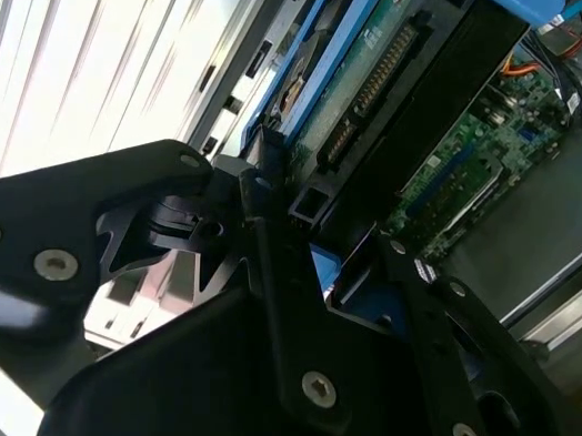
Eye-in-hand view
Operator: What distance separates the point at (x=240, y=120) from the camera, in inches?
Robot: Around 12.3 in.
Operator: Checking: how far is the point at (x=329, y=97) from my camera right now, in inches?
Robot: I'd estimate 5.5 in.
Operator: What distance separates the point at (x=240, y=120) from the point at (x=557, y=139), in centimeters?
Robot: About 37.1 cm.
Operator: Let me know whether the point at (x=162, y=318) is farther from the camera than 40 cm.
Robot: Yes.
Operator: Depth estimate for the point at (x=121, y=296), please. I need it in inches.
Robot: It's roughly 22.5 in from the lens.
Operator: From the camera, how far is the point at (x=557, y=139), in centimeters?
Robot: Estimated at 48.3 cm.
